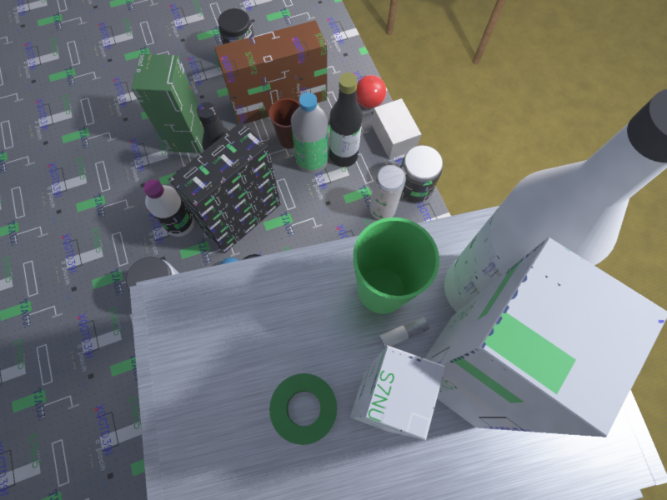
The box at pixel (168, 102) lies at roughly 814 millimetres from the camera.
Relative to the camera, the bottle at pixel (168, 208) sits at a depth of 806 millimetres.
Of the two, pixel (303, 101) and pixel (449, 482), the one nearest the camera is pixel (449, 482).
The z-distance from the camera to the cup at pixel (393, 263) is 479 millimetres.
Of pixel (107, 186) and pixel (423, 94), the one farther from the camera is pixel (423, 94).
